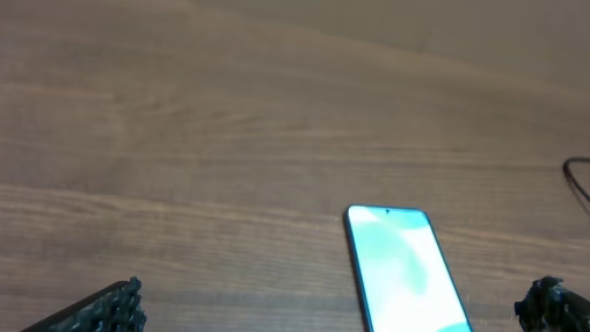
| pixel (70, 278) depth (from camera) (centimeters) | 23 |
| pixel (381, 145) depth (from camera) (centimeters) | 39 |
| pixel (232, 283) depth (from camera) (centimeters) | 25 |
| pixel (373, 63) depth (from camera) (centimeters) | 53 |
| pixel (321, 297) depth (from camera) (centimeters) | 25 |
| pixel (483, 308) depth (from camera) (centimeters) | 27 |
